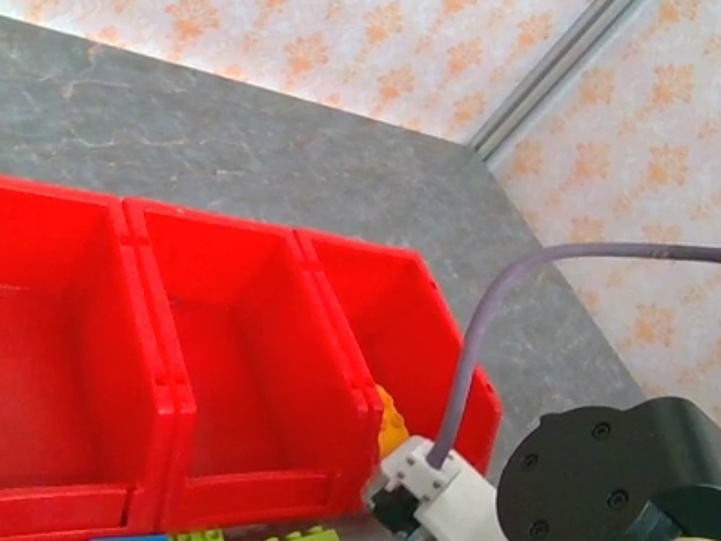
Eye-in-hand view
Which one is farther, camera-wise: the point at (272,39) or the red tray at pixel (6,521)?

point at (272,39)

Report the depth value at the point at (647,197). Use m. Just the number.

0.905

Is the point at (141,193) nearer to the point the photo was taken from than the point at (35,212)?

No.

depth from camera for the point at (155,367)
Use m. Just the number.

0.330

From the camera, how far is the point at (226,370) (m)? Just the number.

0.462

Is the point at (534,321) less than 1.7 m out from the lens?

Yes.

